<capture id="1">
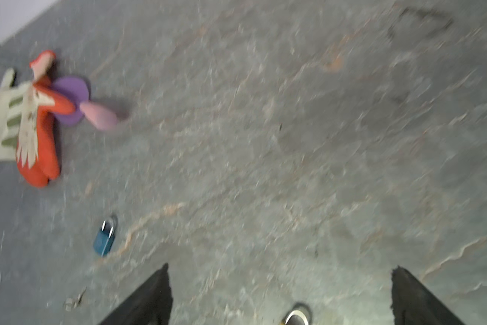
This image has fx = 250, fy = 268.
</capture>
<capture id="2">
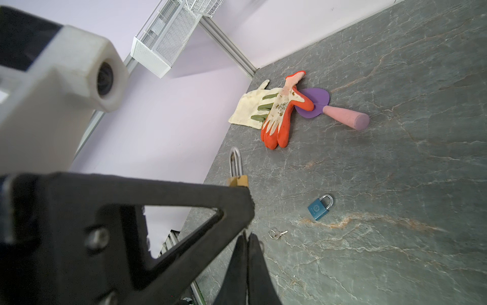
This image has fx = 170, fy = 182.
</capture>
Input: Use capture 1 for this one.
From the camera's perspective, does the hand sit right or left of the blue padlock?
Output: Right
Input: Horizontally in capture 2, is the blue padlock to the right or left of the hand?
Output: Right
